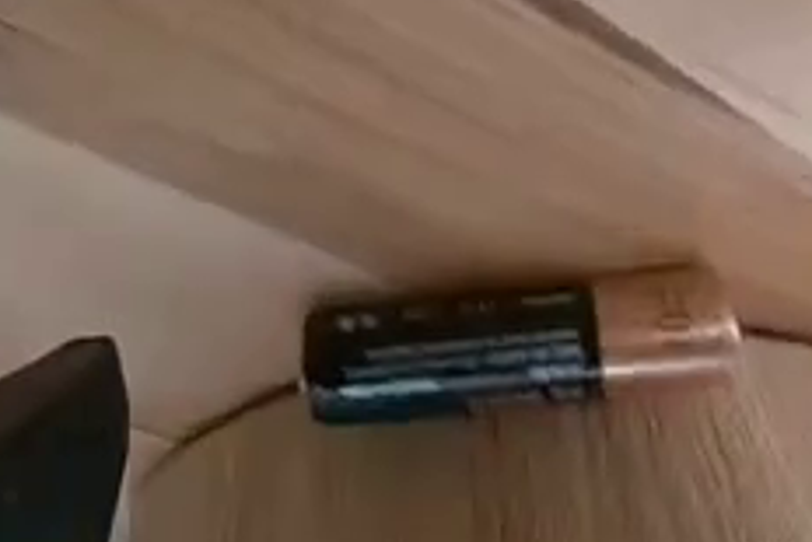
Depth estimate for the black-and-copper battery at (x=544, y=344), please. 13.3 centimetres
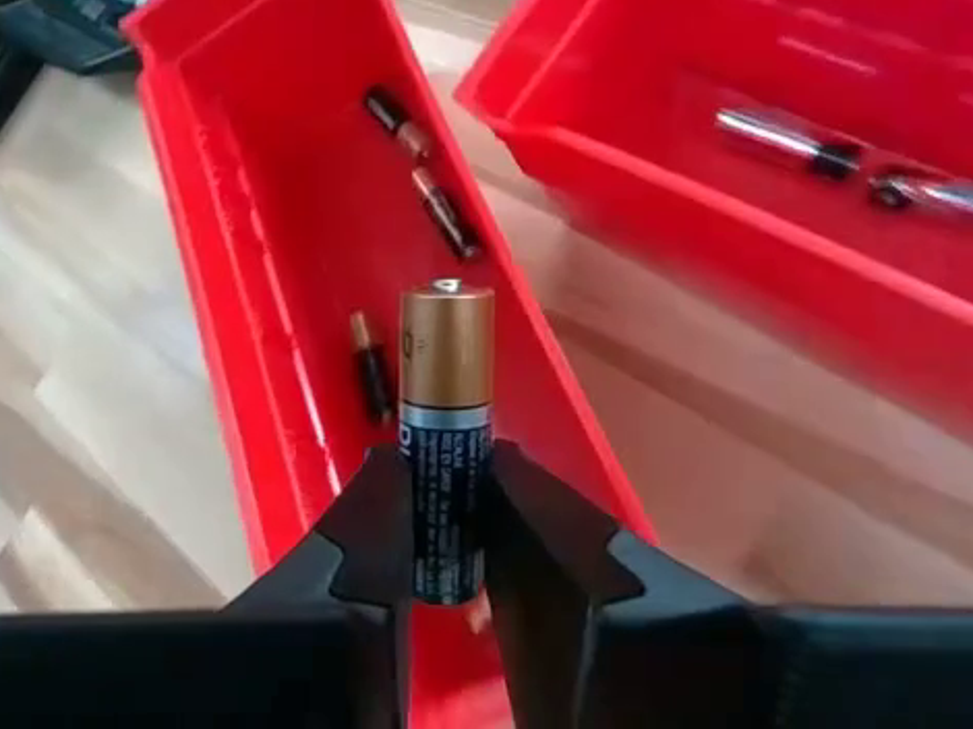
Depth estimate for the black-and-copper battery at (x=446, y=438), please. 9.2 centimetres
